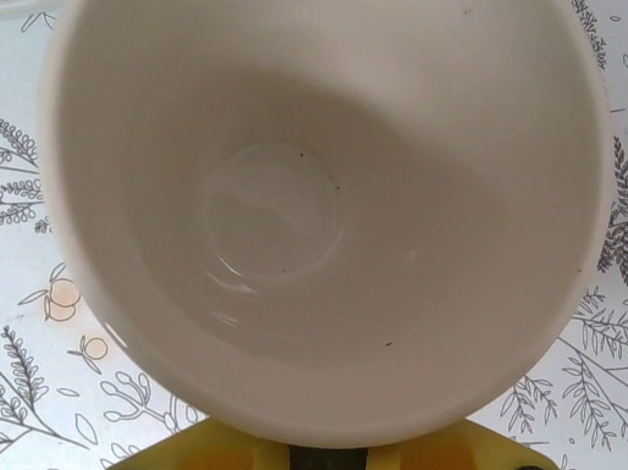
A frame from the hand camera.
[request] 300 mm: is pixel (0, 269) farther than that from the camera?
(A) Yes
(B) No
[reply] B
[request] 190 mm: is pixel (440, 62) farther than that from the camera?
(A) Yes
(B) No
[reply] B
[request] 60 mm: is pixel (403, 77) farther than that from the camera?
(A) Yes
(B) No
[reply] A
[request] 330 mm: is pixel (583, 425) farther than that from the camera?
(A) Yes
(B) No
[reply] B
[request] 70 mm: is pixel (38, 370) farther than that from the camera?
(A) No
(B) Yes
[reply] B
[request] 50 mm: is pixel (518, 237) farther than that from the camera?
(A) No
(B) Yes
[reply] B
